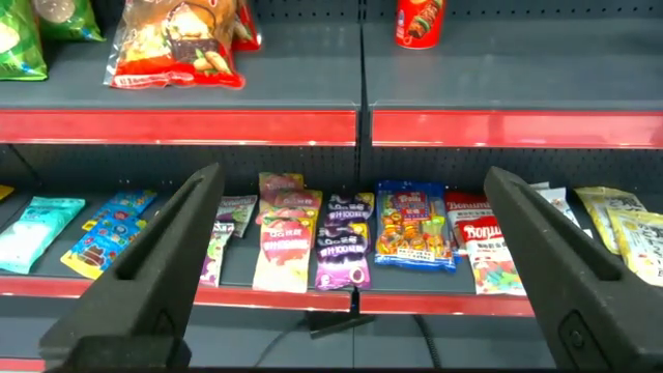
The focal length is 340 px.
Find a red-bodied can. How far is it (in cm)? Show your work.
Pixel: (427, 29)
Opposite edges: (397, 24), (441, 24)
Size in pixels = 441 − 397 = 44 px
True size ≈ 6.1 cm
Distance = focal length × true size ÷ size in pixels = 340 × 6.1 ÷ 44 = 47.1 cm
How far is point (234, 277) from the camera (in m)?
0.668
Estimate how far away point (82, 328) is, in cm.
6.6
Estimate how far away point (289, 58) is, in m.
0.476
